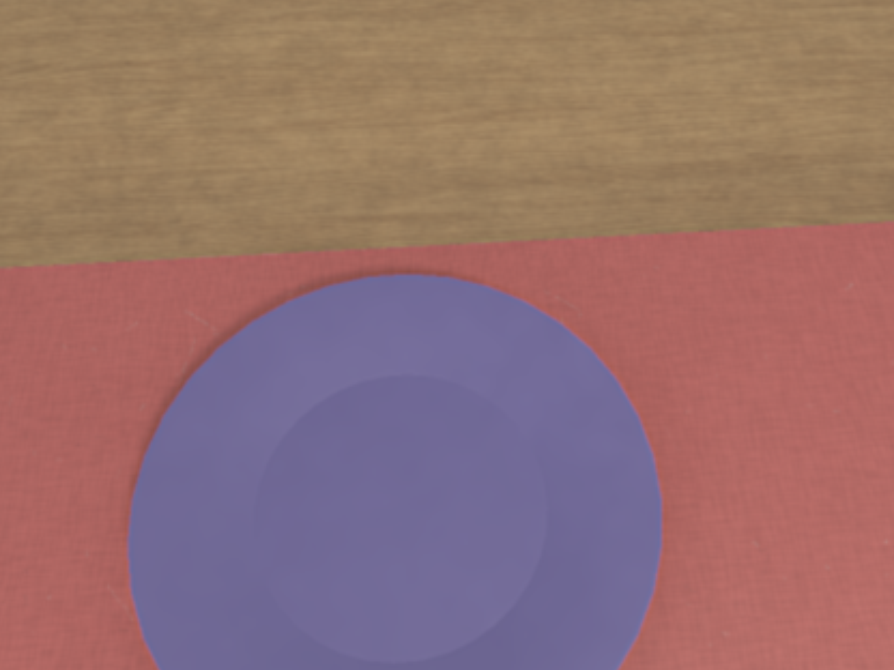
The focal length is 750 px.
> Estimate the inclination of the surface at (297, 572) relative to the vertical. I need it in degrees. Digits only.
90
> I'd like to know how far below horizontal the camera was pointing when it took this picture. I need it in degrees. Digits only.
62
